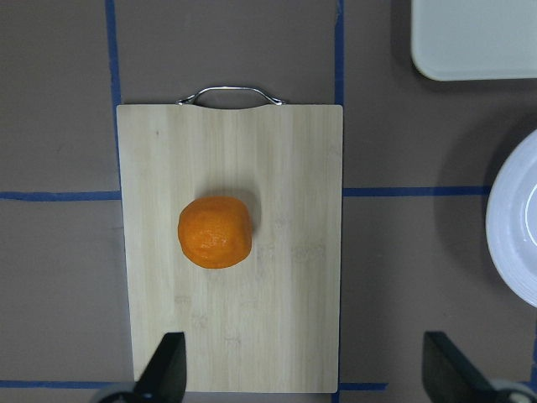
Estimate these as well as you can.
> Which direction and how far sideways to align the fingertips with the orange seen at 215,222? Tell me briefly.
About 2.4 inches to the left.
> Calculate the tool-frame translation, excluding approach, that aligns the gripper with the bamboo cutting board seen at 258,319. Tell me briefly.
Go 1.0 inches to the left and 3.7 inches down.
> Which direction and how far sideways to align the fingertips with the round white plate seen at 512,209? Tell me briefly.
About 8.5 inches to the right.
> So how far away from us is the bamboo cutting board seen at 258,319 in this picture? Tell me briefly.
About 16.4 inches.
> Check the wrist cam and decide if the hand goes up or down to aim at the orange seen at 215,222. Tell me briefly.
That's a move up.
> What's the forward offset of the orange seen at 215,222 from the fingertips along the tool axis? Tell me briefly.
Around 7.2 inches forward.
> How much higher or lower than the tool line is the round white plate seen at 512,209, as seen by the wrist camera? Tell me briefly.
1.1 inches up in the wrist view.
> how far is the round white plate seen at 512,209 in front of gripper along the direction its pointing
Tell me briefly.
Around 8.3 inches forward.
